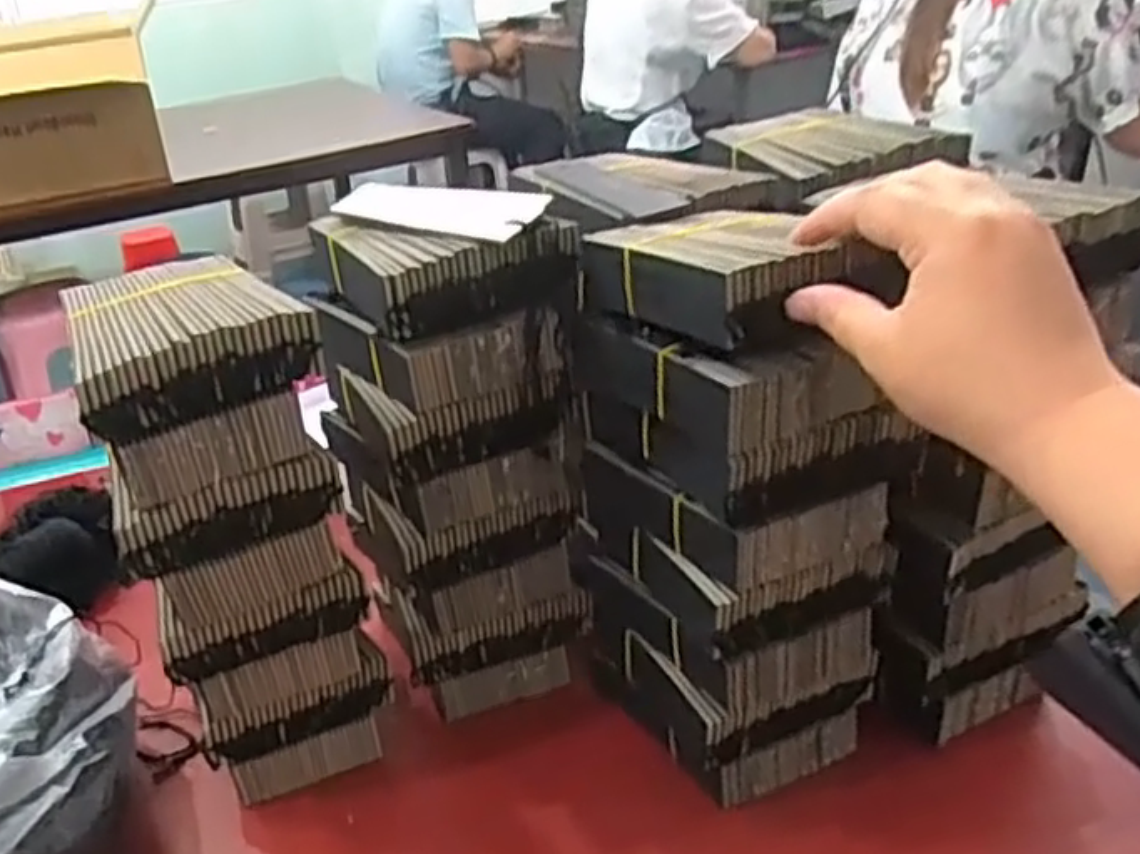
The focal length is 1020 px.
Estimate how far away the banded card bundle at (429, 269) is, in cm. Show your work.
Edges: (310, 235), (580, 237)
True size ~ 14.7 cm
Apparent size = sqrt((580 - 310)**2 + (237 - 235)**2) = 270 px
Distance = focal length * true size / apparent size = 1020 * 14.7 / 270 = 55.5 cm
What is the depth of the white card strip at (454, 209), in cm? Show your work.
Edges: (332, 206), (537, 219)
True size ~ 11.0 cm
Apparent size = sqrt((537 - 332)**2 + (219 - 206)**2) = 205 px
Distance = focal length * true size / apparent size = 1020 * 11.0 / 205 = 54.7 cm
